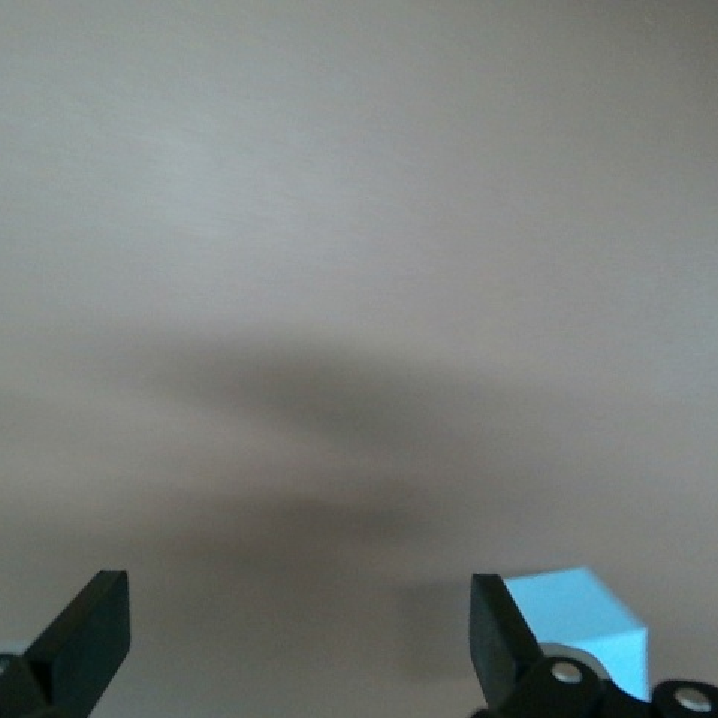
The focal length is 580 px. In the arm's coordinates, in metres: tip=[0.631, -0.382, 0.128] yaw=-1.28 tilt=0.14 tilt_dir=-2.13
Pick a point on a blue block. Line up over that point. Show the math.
Blue block: at (567, 606)
Where the gripper would land: (293, 437)
Error right in the picture ≈ 0.141 m
Error up in the picture ≈ -0.093 m
Picture right, in the arm's axes = (cos(yaw), sin(yaw)) = (cos(-1.28), sin(-1.28)) = (0.287, -0.958)
Picture up, in the arm's axes = (-sin(yaw), cos(yaw)) = (0.958, 0.287)
Move = error right * picture right + error up * picture up = 0.141 * (0.287, -0.958) + (-0.093) * (0.958, 0.287) = (-0.049, -0.162) m
Target = tip + move = (0.631, -0.382) + (-0.049, -0.162) = (0.582, -0.544) m
Length of the move = sqrt((-0.049)^2 + (-0.162)^2) = 0.169 m
Lined up before moving (within 0.02 m)? 0.169 >= 0.02, so no
